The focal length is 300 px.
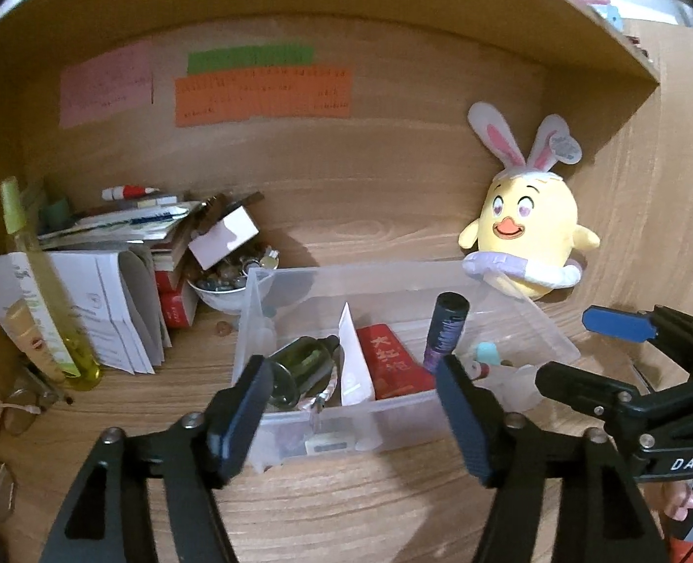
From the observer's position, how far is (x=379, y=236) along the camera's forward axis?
423mm

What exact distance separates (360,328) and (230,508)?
0.702 feet

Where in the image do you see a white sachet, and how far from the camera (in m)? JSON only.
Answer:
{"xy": [352, 364], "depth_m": 0.252}

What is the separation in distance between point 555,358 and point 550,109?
389 millimetres

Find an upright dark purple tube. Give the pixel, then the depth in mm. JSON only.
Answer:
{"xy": [446, 329], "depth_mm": 216}

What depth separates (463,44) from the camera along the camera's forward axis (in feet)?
0.961

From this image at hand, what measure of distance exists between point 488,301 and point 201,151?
0.376 metres

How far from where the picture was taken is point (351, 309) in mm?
315

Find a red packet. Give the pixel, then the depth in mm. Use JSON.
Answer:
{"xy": [394, 364], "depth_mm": 266}

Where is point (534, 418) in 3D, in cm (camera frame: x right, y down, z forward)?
(17.2, 12.6, 21.7)

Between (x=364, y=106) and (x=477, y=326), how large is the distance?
298mm

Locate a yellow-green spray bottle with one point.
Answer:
(45, 300)

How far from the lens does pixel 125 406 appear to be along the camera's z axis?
0.211 meters

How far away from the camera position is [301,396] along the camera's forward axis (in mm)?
207

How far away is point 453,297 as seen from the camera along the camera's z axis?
0.221m

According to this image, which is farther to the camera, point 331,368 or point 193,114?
point 193,114

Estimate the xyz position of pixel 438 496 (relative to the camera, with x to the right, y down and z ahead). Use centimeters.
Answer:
(6.4, 15.3, 16.9)

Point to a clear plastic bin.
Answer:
(404,270)

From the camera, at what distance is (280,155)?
0.334 meters

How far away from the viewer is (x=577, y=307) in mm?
359

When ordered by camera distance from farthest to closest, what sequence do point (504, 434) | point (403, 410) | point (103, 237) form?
point (103, 237) > point (403, 410) > point (504, 434)

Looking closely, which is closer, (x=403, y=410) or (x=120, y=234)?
(x=403, y=410)

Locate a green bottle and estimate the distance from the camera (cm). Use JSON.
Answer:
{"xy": [306, 359], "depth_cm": 22.2}
